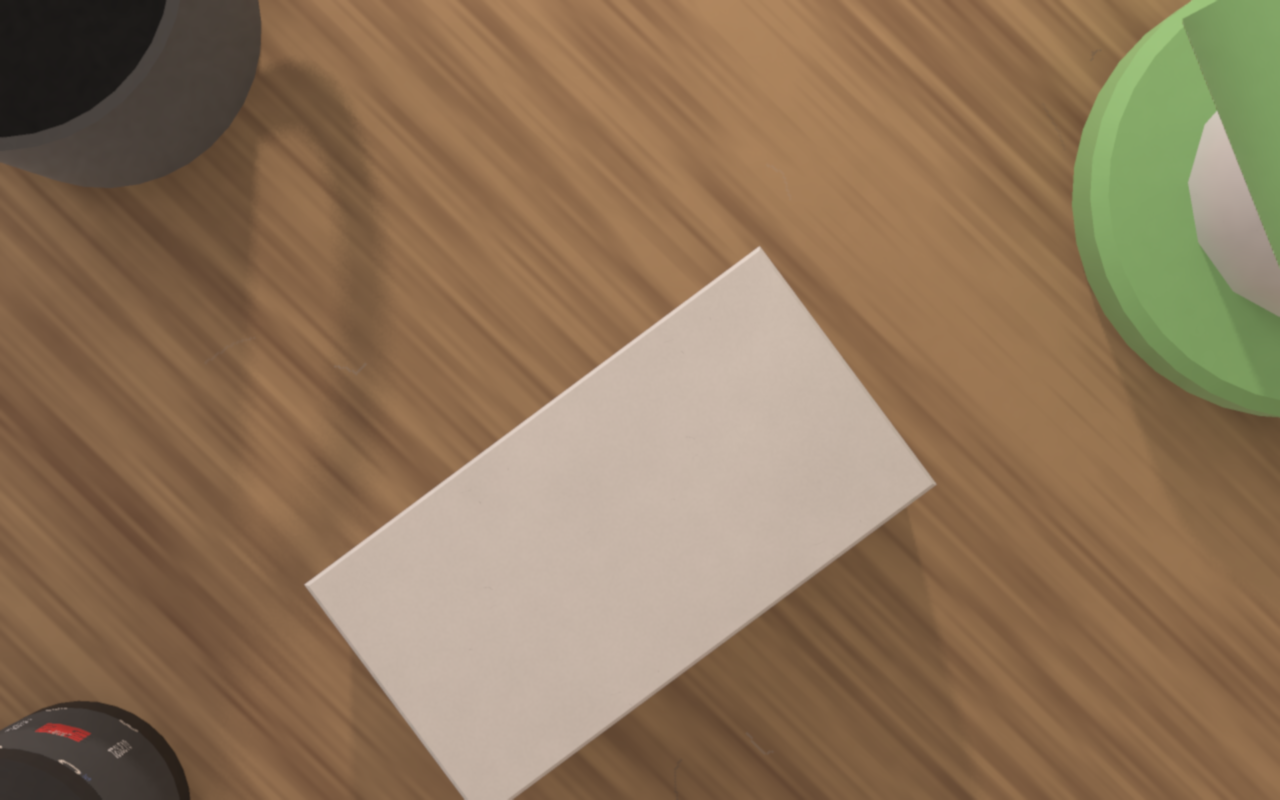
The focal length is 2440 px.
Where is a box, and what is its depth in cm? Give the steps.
Location: (621, 533)
Endpoints: (393, 702), (847, 365)
Span in the image = sqrt((847 - 393)^2 + (702 - 365)^2) = 565 px
Actual span: about 13.4 cm
Depth = focal length * actual span / span in the image = 2440 * 13.4 / 565 = 57.9 cm
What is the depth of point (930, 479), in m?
0.581
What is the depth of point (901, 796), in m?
0.673
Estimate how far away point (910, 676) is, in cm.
67.2
